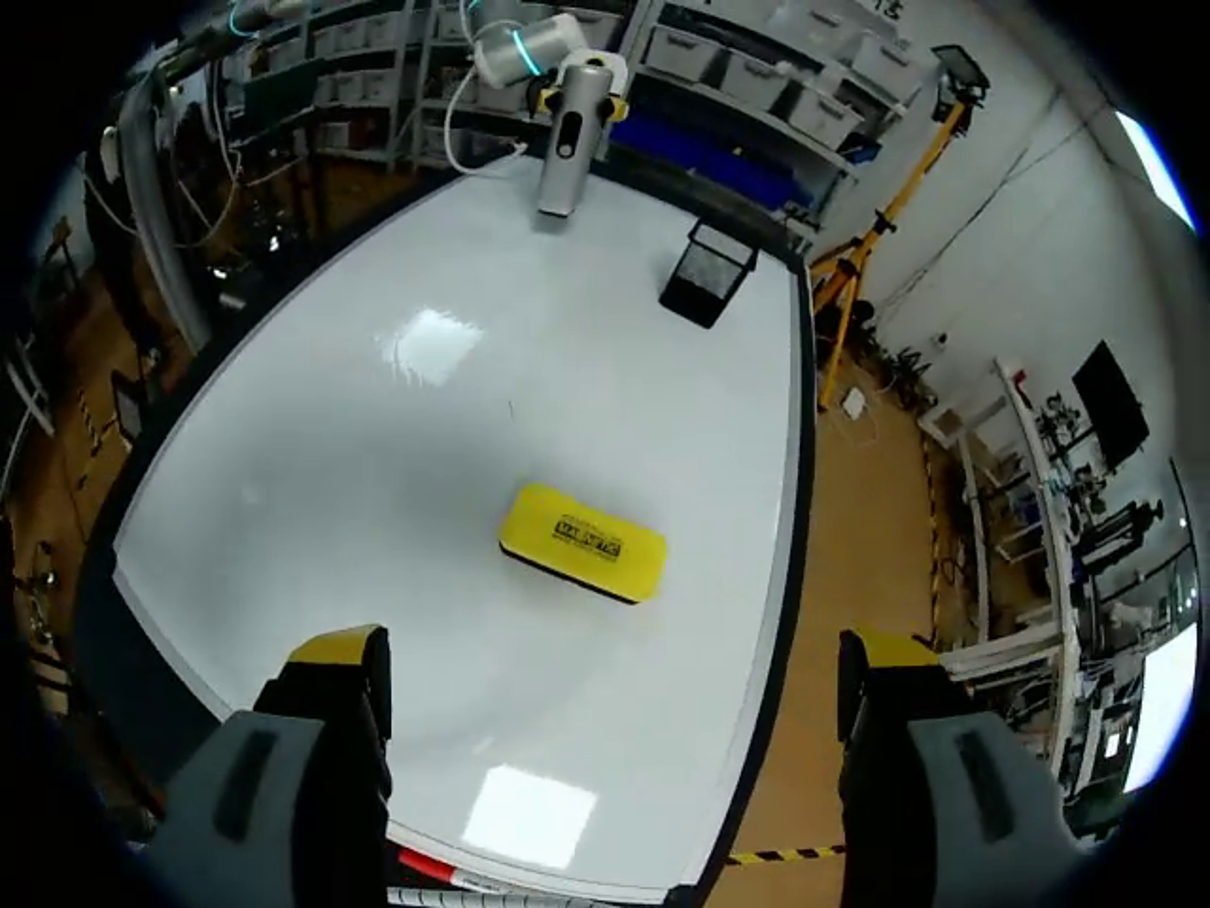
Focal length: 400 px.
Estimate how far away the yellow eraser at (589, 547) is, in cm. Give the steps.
Actual size ≈ 11.1 cm
Edge pixels: (508, 512), (659, 577)
Size in pixels = √((659 - 508)² + (577 - 512)²) = 164 px
Distance = focal length · actual size / size in pixels = 400 · 11.1 / 164 = 27.1 cm
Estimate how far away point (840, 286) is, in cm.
144.4
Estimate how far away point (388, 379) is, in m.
0.300
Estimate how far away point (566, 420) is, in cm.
33.0
